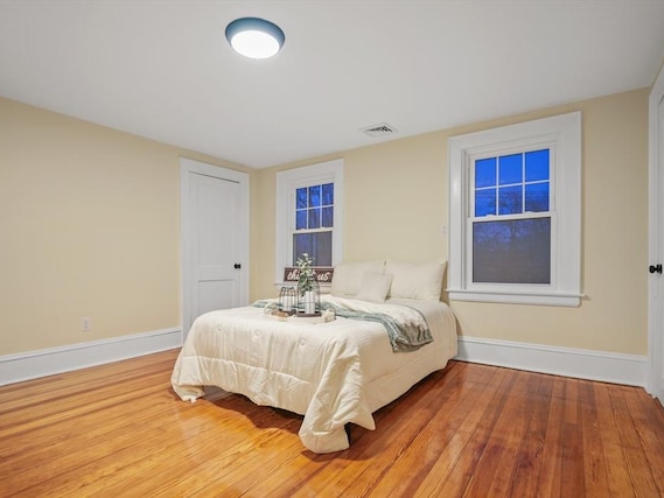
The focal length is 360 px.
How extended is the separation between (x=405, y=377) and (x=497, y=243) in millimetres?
1818

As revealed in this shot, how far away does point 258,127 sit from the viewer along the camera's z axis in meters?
3.80

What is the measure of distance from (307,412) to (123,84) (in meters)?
2.80

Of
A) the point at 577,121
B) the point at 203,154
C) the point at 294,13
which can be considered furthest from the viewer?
the point at 203,154

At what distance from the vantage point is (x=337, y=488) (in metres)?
1.59

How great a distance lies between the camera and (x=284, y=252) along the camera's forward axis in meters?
5.19

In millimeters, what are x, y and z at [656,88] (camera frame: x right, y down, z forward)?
(2384, -1185, 2732)

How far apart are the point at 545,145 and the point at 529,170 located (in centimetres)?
26

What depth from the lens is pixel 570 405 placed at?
100 inches

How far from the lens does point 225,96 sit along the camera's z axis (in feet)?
10.1

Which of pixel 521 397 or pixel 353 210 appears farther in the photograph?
pixel 353 210

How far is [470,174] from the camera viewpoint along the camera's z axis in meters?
3.83

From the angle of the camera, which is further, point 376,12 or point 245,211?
point 245,211

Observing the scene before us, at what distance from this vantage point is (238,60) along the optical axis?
251 centimetres

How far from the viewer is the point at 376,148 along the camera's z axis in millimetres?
4338

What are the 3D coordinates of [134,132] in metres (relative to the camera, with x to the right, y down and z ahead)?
(-2.13, -1.26, 3.88)

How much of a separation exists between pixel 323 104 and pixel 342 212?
1589mm

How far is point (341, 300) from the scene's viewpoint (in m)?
3.06

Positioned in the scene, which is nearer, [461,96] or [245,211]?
[461,96]

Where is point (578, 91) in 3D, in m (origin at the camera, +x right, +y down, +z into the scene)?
(2.03, -1.30, 3.05)

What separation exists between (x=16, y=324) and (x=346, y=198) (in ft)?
11.5

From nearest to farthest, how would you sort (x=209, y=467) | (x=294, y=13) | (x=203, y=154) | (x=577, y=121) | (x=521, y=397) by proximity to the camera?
(x=209, y=467) → (x=294, y=13) → (x=521, y=397) → (x=577, y=121) → (x=203, y=154)

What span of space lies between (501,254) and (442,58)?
6.50 ft
